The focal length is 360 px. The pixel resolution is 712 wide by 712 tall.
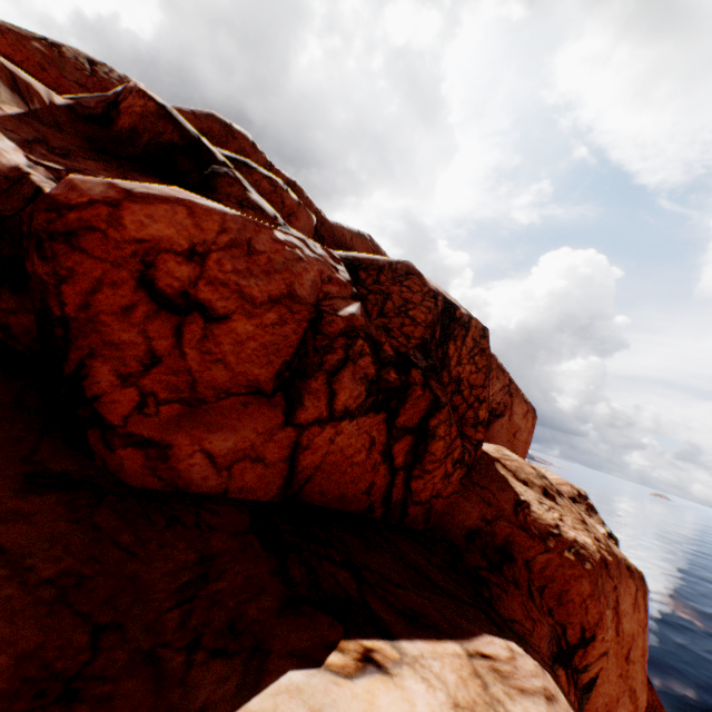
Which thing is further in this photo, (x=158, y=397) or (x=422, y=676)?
(x=158, y=397)

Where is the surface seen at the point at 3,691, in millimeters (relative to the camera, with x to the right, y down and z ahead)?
(-3164, 3014, 3199)

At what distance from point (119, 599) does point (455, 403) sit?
11002mm

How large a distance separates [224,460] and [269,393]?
1662mm

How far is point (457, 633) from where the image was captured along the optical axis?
199 inches

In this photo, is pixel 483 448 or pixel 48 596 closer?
pixel 48 596

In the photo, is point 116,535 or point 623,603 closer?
point 116,535

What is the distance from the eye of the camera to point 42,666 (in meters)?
3.43

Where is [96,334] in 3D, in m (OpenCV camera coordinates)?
(-4.81, -0.40, 6.59)

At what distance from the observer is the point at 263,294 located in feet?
26.2

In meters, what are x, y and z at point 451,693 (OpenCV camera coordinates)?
(1.07, 3.80, 4.01)

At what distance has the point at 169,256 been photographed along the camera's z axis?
6699 millimetres

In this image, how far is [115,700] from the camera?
3.27 m

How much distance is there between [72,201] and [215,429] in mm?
4674

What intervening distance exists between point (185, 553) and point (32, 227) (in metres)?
6.16

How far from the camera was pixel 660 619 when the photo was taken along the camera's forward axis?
48.9m

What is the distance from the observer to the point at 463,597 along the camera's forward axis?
25.9ft

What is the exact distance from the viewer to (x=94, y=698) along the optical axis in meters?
3.26

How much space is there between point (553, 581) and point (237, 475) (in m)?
11.2

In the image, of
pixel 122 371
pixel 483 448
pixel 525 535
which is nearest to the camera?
pixel 122 371

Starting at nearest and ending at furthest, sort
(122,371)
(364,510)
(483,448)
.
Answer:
(122,371)
(364,510)
(483,448)

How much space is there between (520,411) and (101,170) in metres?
32.3

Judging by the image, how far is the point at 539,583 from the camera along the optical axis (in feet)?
38.8
